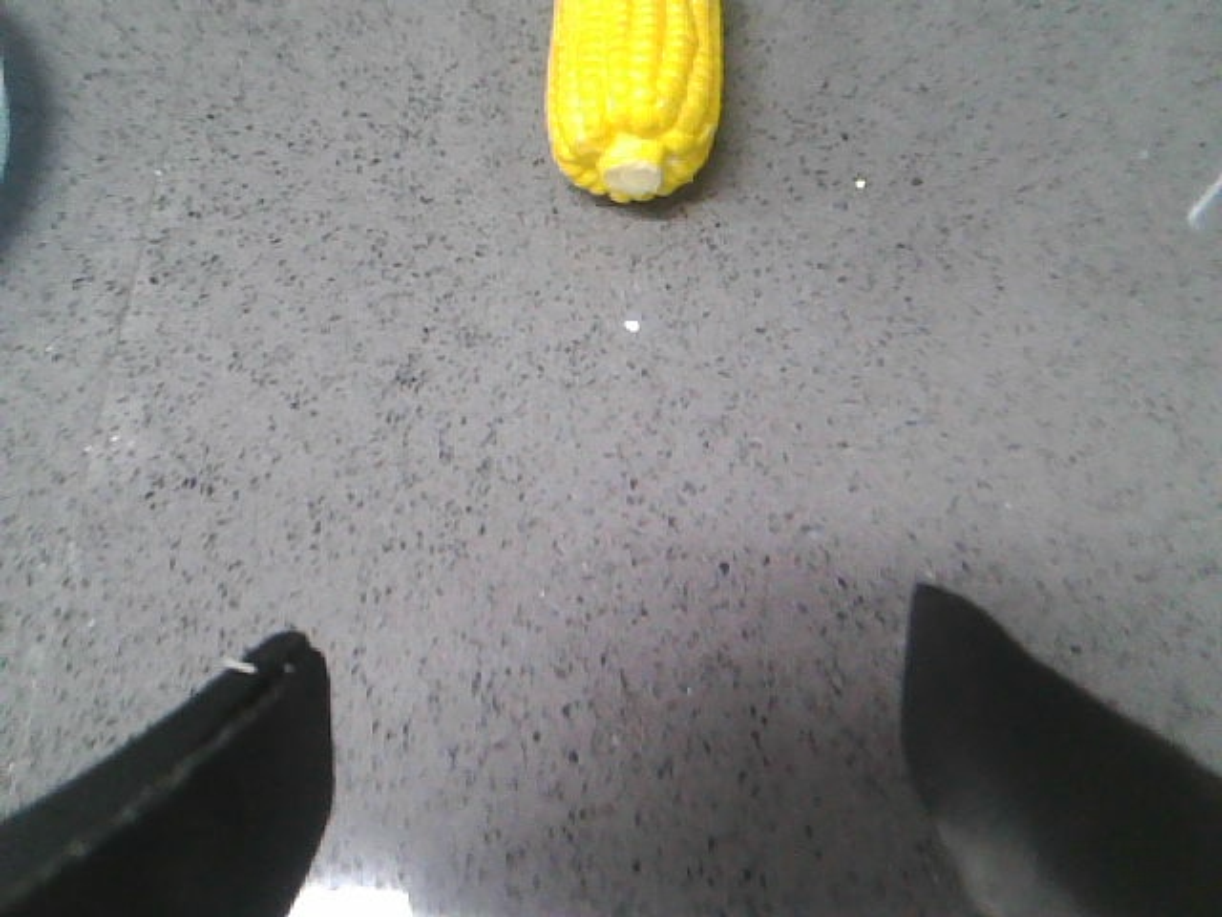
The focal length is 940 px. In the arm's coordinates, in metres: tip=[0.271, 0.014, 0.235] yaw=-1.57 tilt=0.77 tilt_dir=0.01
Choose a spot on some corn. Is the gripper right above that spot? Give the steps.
Corn: at (634, 65)
Going straight down, the gripper lands at: (638, 770)
Offset right in the image ~ 0.005 m
Offset up in the image ~ 0.176 m
Image right, in the arm's axes = (cos(yaw), sin(yaw)) = (cos(-1.57), sin(-1.57)) = (0.001, -1.000)
Image up, in the arm's axes = (-sin(yaw), cos(yaw)) = (1.000, 0.001)
Move = offset right * image right + offset up * image up = 0.005 * (0.001, -1.000) + 0.176 * (1.000, 0.001) = (0.176, -0.005) m
Goal = tip + move = (0.271, 0.014) + (0.176, -0.005) = (0.447, 0.009) m
Length of the move = sqrt(0.176**2 + (-0.005)**2) = 0.176 m
Lined up (within 0.02 m)? 0.176 >= 0.02, so no
